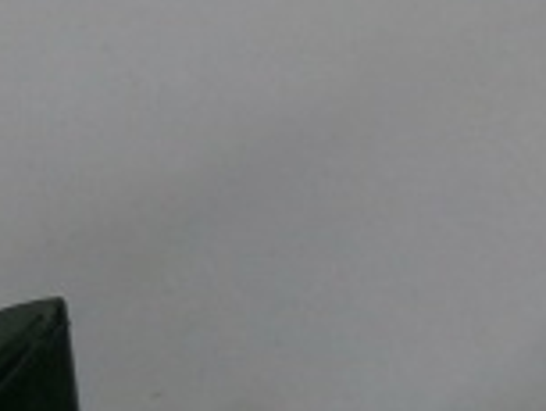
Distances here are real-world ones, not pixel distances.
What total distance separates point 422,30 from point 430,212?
53 millimetres

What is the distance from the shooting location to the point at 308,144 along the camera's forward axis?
168mm

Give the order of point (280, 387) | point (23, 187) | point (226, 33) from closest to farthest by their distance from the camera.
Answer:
point (280, 387) → point (23, 187) → point (226, 33)

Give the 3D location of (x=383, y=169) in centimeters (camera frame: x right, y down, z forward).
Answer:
(2.4, -0.7, 16.3)

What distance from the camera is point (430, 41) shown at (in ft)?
0.61

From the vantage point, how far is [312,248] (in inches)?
6.08

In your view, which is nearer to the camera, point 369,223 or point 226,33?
point 369,223

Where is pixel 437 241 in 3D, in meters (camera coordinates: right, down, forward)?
(0.033, 0.007, 0.153)

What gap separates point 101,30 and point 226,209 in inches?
2.35

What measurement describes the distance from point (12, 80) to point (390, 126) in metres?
0.09

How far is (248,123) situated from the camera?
17.3 centimetres

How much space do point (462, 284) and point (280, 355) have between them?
0.04 metres

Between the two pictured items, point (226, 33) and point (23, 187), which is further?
point (226, 33)

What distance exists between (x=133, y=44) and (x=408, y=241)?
0.266 feet

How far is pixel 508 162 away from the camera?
6.37 inches

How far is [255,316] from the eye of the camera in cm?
14.7

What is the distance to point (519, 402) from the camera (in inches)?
5.29

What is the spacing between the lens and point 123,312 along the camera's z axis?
15.0cm

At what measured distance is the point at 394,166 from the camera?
0.16 metres

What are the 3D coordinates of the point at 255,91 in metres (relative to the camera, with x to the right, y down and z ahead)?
(-0.004, -0.025, 0.178)

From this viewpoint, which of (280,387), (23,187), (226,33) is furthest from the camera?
(226,33)

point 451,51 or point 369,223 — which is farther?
point 451,51
